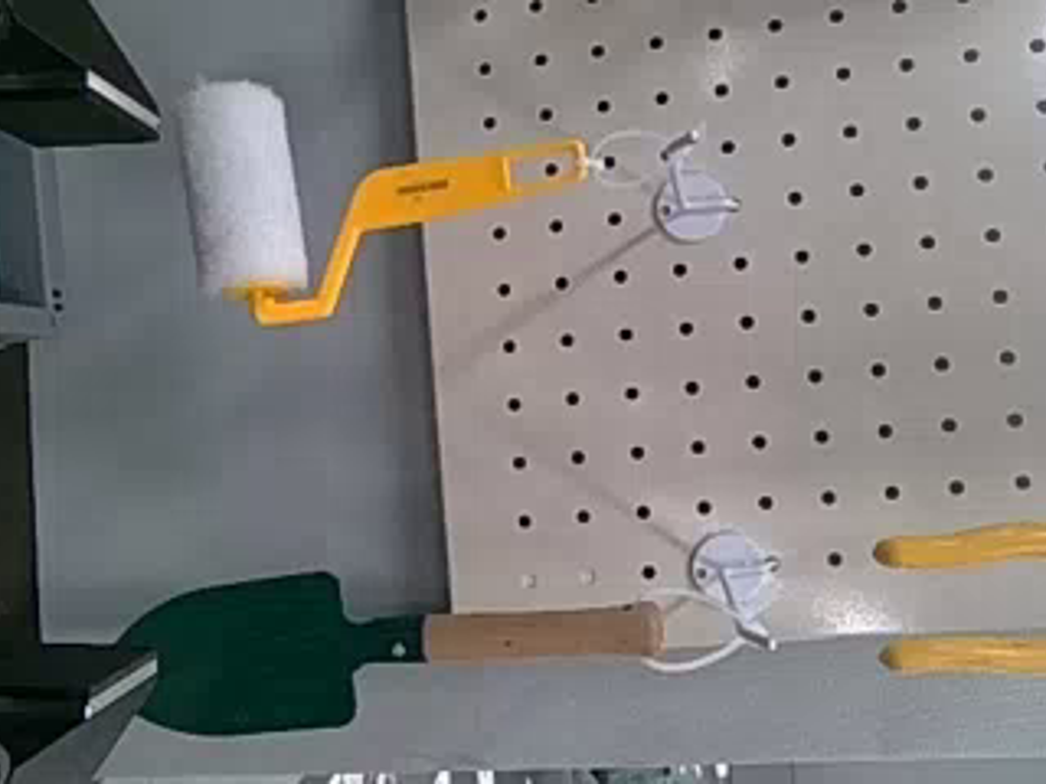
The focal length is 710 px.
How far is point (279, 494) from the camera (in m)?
0.40
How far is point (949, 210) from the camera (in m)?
0.33
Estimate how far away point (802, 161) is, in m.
0.34
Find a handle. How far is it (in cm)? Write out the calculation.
Position in the image: (619, 628)
Edge pixels: (425, 637), (660, 628)
Apparent size = sqrt((660 - 425)**2 + (637 - 628)**2) = 235 px
True size ~ 8.8 cm
Depth = focal length * true size / apparent size = 710 * 8.8 / 235 = 26.6 cm
